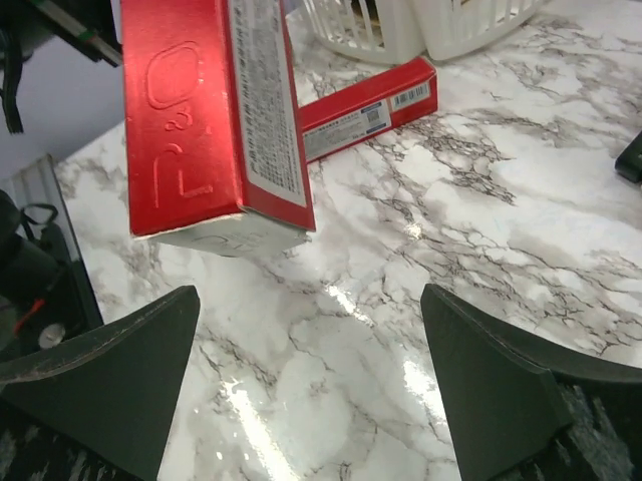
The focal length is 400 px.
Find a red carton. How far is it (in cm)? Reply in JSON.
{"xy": [219, 184], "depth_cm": 11.0}
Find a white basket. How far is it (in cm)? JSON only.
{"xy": [391, 40], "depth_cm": 47.2}
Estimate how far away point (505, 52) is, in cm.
47.5
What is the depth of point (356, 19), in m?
0.48
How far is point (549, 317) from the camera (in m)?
0.29
